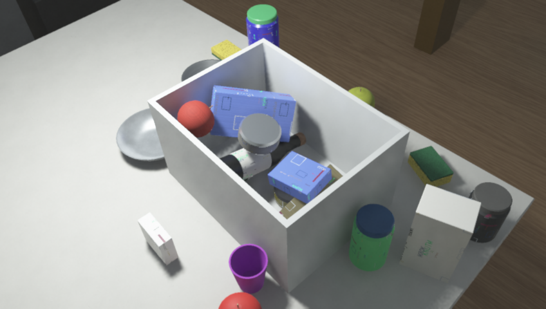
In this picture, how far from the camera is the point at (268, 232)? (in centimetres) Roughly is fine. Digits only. 80
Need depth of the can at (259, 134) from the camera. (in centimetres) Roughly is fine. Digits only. 94
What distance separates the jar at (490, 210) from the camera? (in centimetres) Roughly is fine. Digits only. 87
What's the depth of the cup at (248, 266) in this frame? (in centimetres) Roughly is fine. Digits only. 91
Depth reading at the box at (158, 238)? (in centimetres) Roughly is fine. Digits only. 89
